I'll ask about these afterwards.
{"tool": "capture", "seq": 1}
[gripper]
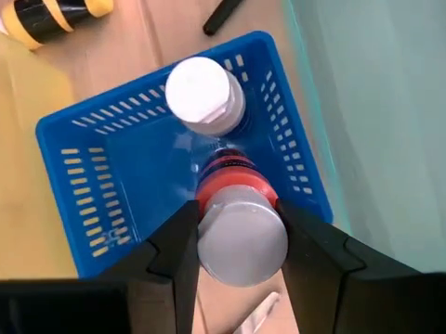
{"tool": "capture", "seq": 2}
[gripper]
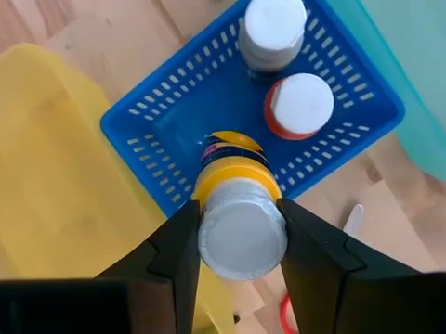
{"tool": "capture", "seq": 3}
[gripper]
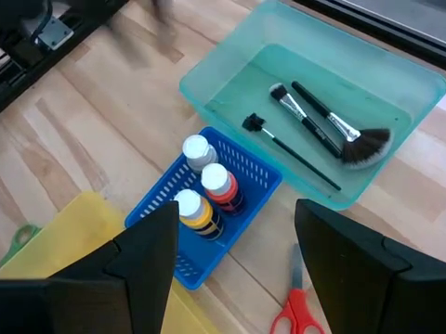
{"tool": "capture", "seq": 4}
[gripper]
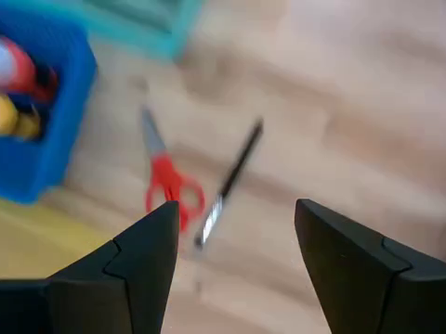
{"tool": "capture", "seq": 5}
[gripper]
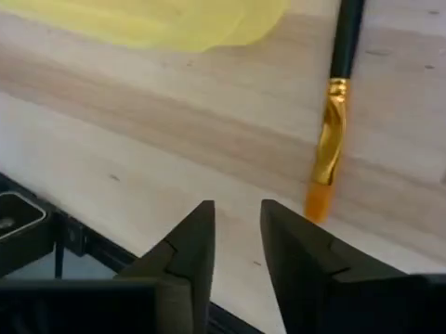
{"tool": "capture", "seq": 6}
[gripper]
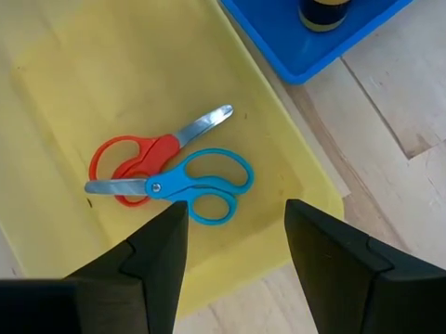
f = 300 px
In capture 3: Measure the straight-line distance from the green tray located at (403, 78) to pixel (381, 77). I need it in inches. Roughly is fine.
1 in
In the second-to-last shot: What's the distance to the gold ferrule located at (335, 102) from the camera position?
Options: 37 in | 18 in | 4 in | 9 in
4 in
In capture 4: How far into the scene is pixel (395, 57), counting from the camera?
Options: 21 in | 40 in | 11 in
11 in
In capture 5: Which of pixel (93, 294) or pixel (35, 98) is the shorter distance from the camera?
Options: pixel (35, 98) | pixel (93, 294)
pixel (93, 294)
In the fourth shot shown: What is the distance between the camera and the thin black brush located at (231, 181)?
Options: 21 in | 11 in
11 in
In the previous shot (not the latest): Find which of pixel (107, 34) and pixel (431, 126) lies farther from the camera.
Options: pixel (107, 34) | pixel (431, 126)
pixel (107, 34)
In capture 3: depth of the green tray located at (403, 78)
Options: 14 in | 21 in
14 in
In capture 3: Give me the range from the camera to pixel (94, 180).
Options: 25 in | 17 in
17 in
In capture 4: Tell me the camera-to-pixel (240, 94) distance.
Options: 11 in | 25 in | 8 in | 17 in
11 in
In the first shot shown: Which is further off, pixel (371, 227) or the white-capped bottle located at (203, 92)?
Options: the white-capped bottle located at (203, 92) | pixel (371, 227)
pixel (371, 227)
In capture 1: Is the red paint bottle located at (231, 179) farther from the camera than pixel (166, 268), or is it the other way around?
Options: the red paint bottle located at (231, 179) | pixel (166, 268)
the red paint bottle located at (231, 179)
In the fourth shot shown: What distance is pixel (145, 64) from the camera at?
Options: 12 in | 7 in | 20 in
12 in
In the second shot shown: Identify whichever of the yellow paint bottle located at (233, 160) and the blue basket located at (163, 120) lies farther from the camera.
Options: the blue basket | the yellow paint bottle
the blue basket
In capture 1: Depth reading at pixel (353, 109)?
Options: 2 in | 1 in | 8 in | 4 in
8 in
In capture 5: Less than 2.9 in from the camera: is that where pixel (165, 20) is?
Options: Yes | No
No
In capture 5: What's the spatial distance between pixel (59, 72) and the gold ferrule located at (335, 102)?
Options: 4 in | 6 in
6 in
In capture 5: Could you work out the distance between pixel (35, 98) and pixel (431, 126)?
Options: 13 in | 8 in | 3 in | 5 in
8 in
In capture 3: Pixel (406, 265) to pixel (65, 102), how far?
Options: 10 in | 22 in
22 in
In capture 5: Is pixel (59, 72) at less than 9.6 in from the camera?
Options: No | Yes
Yes
